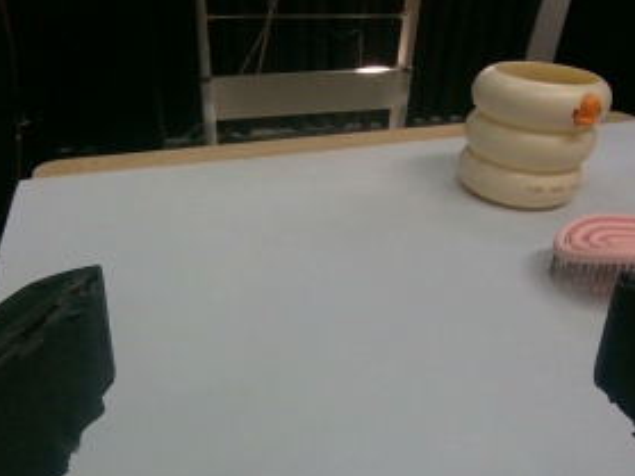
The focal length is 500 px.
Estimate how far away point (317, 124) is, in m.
2.339
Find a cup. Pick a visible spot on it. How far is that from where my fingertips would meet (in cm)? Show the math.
Where the fingertips would meet: pixel (349, 302), depth ~ 11.4 cm
Cup: pixel (542, 101), depth ~ 35.7 cm
Forward = object depth - fingertip depth = 35.7 - 11.4 = 24.3 cm
Right of the fingertips ~ 16.2 cm
Down from the fingertips ~ -13.0 cm
Straight-line distance = sqrt(forward**2 + right**2 + down**2) = sqrt(24.3**2 + 16.2**2 + (-13.0)**2) = 32.0 cm
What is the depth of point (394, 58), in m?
2.107
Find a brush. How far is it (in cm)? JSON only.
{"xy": [606, 244], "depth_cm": 30.3}
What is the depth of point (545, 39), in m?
2.320
